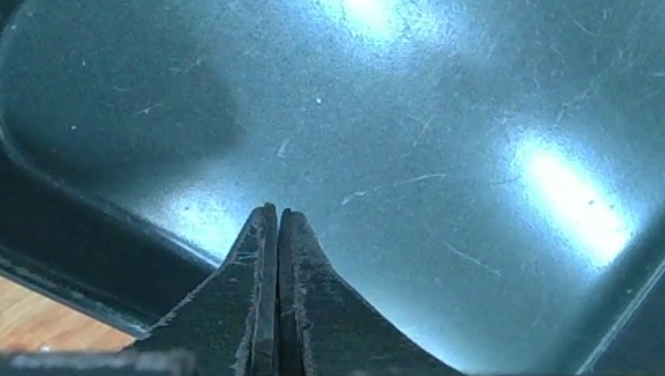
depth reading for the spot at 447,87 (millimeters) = 188
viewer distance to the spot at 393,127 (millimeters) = 186
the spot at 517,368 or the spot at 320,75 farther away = spot at 517,368
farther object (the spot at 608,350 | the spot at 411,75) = spot at 608,350
